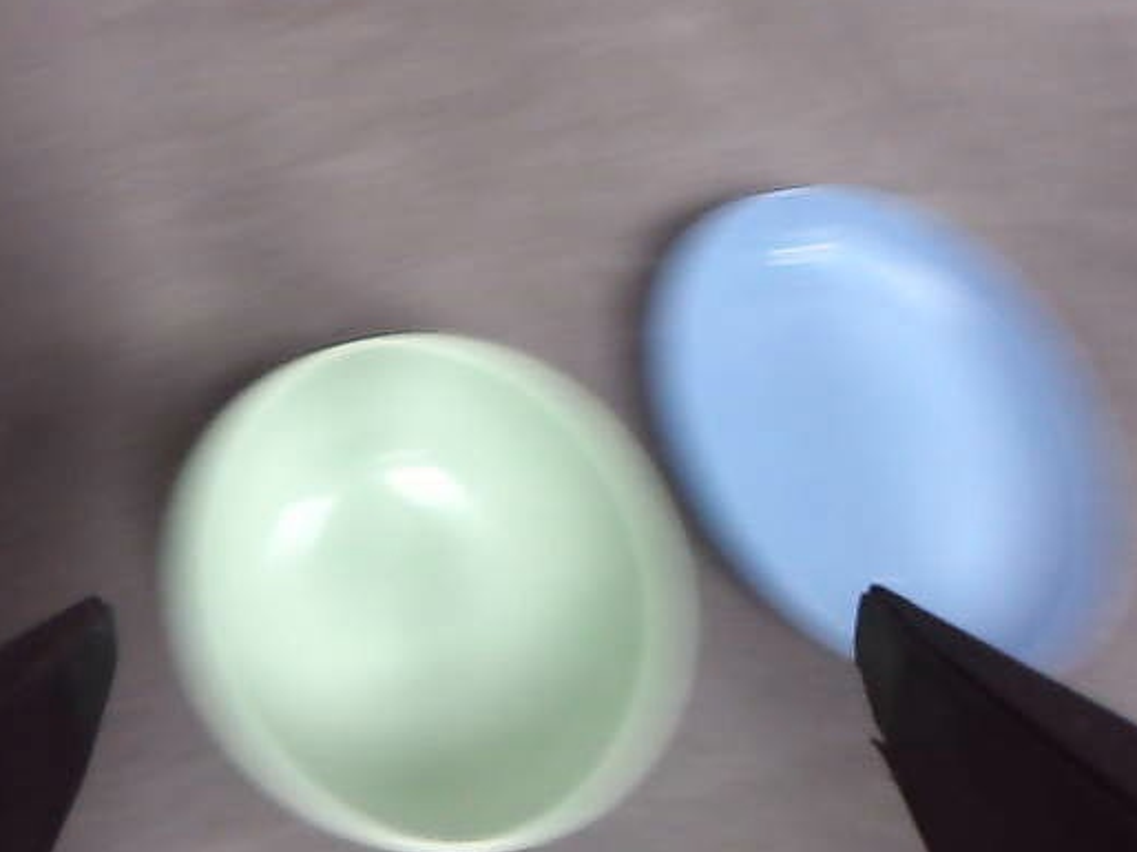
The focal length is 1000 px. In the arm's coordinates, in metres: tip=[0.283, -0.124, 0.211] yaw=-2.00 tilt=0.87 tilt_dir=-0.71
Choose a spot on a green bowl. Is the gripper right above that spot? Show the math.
Green bowl: at (432, 605)
Where the gripper would land: (308, 757)
Error right in the picture: about 0.038 m
Error up in the picture: about 0.047 m
Picture right, in the arm's axes = (cos(yaw), sin(yaw)) = (cos(-2.00), sin(-2.00)) = (-0.416, -0.909)
Picture up, in the arm's axes = (-sin(yaw), cos(yaw)) = (0.909, -0.416)
Move = error right * picture right + error up * picture up = 0.038 * (-0.416, -0.909) + 0.047 * (0.909, -0.416) = (0.027, -0.054) m
New position = tip + move = (0.283, -0.124) + (0.027, -0.054) = (0.310, -0.178) m
Length of the move = sqrt(0.027^2 + (-0.054)^2) = 0.060 m
Lined up (within 0.02 m)? 0.060 >= 0.02, so no
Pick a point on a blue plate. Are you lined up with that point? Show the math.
Blue plate: at (879, 412)
Where the gripper would land: (308, 757)
Error right in the picture: about 0.222 m
Error up in the picture: about 0.139 m
Picture right, in the arm's axes = (cos(yaw), sin(yaw)) = (cos(-2.00), sin(-2.00)) = (-0.416, -0.909)
Picture up, in the arm's axes = (-sin(yaw), cos(yaw)) = (0.909, -0.416)
Move = error right * picture right + error up * picture up = 0.222 * (-0.416, -0.909) + 0.139 * (0.909, -0.416) = (0.034, -0.260) m
New position = tip + move = (0.283, -0.124) + (0.034, -0.260) = (0.317, -0.384) m
Length of the move = sqrt(0.034^2 + (-0.260)^2) = 0.262 m
Lined up (within 0.02 m)? 0.262 >= 0.02, so no
